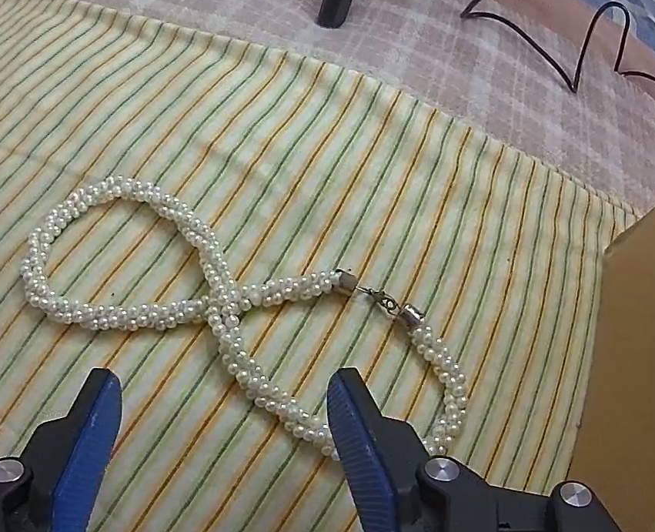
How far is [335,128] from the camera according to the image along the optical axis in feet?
0.66

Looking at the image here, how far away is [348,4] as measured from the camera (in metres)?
0.25

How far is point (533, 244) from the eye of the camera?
0.641 ft

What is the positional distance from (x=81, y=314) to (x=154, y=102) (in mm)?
101

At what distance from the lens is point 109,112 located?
0.18m

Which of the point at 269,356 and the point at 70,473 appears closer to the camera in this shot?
the point at 70,473

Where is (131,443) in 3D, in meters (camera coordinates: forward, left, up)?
(0.129, 0.058, -0.055)

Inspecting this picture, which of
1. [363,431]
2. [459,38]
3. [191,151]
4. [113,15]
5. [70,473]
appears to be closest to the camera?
[70,473]

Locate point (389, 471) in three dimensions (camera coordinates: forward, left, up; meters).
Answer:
(0.081, -0.013, -0.037)

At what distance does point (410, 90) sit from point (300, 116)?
63 millimetres

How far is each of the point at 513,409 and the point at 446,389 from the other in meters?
0.03

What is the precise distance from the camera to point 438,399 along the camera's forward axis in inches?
6.19

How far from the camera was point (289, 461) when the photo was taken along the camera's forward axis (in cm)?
13.7

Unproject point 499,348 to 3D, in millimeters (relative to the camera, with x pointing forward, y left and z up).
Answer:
(169, -66, -30)

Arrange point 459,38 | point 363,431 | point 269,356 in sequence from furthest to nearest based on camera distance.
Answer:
point 459,38
point 269,356
point 363,431

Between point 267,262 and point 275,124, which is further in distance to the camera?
point 275,124

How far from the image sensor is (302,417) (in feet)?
0.46

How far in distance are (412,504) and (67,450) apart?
65 mm

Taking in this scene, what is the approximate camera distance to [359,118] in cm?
20.4

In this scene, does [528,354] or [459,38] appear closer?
[528,354]

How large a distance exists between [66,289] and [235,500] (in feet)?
0.30

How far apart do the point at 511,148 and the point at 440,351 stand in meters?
0.12

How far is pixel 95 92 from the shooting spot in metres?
0.18
